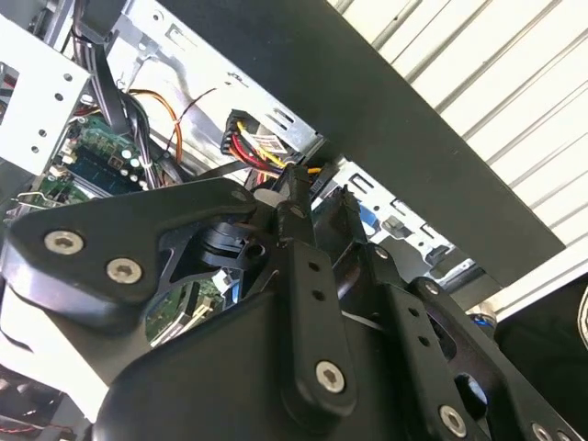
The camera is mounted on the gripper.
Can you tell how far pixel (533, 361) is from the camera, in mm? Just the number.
713

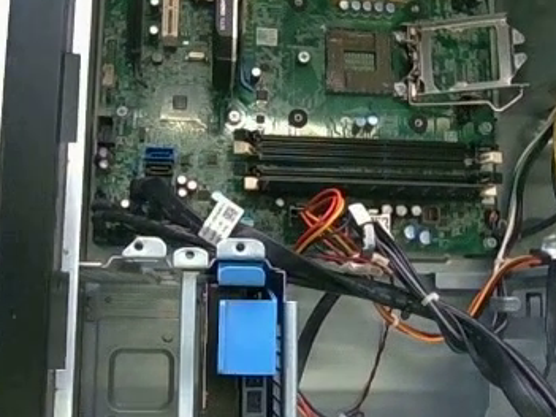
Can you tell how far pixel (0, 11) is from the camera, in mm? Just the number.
391

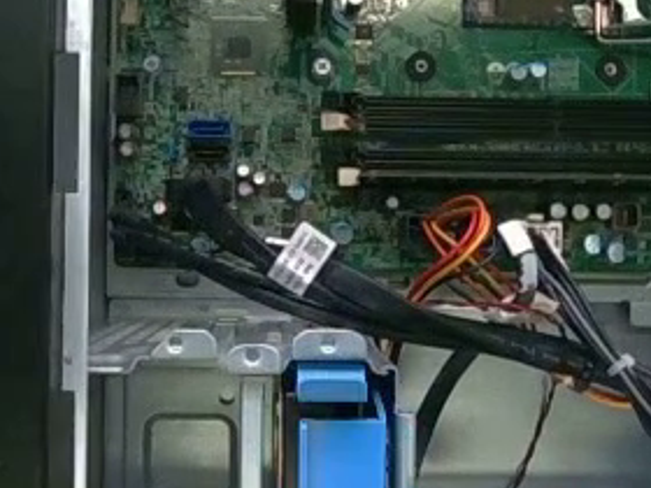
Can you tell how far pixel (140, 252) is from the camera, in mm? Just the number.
354

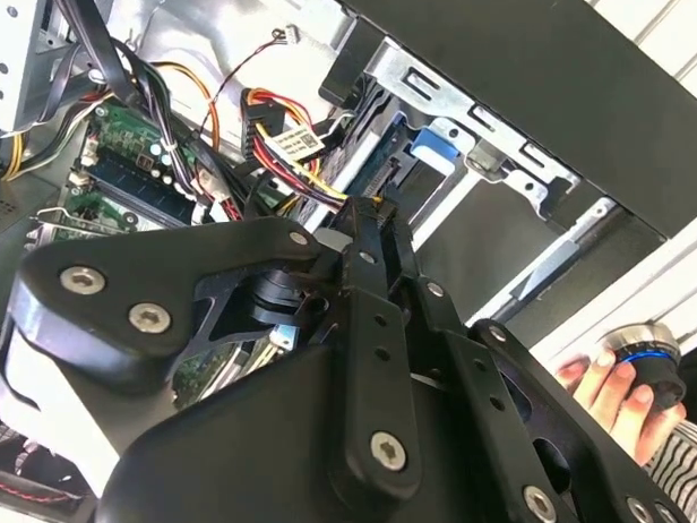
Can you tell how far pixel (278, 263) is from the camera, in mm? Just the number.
105

